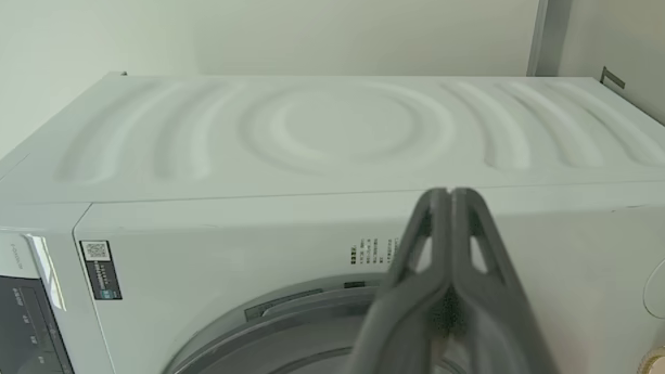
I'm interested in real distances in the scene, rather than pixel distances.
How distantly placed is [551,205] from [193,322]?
1.018 ft

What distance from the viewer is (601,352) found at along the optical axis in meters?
0.54

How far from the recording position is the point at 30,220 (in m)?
0.43

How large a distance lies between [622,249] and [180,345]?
39.4 centimetres

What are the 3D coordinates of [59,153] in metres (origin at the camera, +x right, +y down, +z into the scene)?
(-0.231, -0.030, 0.502)

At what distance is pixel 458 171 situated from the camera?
1.558ft

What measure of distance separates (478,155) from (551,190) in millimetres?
77

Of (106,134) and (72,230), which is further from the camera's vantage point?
(106,134)

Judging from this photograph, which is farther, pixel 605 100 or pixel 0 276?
pixel 605 100

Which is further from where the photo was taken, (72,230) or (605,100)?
(605,100)

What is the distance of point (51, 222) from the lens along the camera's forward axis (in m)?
0.43

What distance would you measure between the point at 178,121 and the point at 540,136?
0.36m

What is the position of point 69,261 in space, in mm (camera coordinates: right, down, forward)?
(-189, 54, 431)

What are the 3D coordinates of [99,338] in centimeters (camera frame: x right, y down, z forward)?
(-18.3, 12.0, 47.1)

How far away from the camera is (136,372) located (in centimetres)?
48.9

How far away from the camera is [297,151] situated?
505 millimetres

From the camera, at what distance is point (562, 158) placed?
0.49m

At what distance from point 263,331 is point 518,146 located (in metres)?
0.29

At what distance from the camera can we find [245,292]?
1.469 ft

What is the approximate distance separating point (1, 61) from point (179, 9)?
23.5 centimetres

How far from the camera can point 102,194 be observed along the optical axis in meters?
0.45
